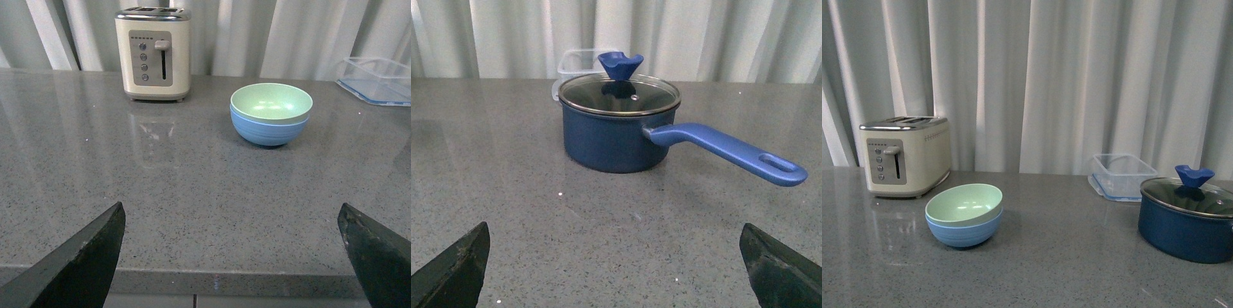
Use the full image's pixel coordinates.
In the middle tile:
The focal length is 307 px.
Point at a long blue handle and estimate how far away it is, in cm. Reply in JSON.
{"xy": [724, 152], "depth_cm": 27.6}
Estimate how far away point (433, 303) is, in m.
0.069
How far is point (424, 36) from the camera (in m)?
0.767
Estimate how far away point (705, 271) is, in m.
0.277
